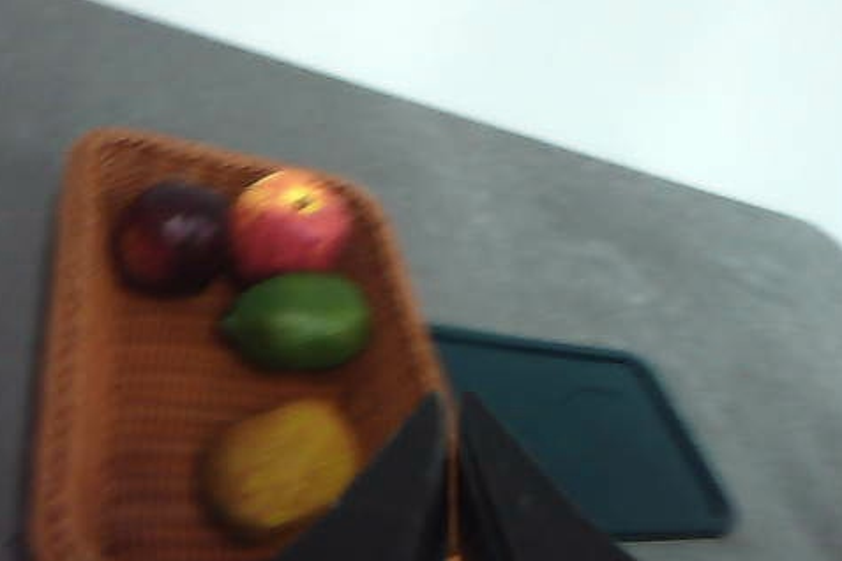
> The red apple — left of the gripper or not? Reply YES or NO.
YES.
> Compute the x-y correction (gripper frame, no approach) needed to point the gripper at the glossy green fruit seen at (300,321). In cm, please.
Left 8.3 centimetres, then down 13.1 centimetres.
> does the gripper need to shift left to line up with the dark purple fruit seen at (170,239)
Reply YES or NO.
YES.
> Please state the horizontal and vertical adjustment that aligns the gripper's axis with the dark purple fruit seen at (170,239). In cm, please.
Left 15.3 centimetres, then down 8.8 centimetres.
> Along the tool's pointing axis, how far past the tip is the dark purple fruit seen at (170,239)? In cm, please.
29.7 centimetres.
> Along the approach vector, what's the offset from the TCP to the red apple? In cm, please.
33.0 centimetres.
